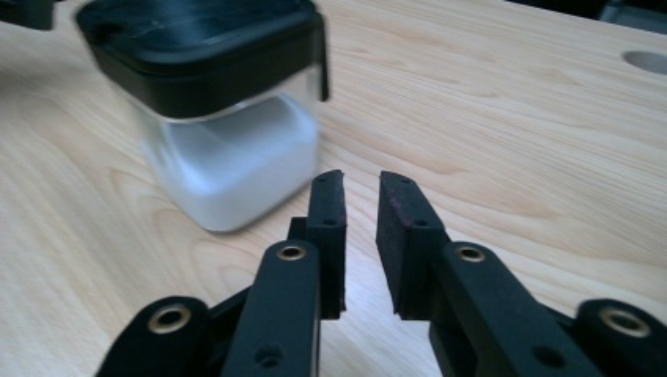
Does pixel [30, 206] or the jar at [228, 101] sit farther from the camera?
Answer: pixel [30, 206]
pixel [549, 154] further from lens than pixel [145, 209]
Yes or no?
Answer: Yes
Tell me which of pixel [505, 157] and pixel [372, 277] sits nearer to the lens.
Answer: pixel [372, 277]
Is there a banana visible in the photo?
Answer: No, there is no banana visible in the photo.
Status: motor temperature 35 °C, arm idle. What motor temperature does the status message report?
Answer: The reported motor temperature is 35 °C.
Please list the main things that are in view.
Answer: Black-lidded jar, black gripper jaws, wood-grain surface
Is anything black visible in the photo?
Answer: Yes, there is.
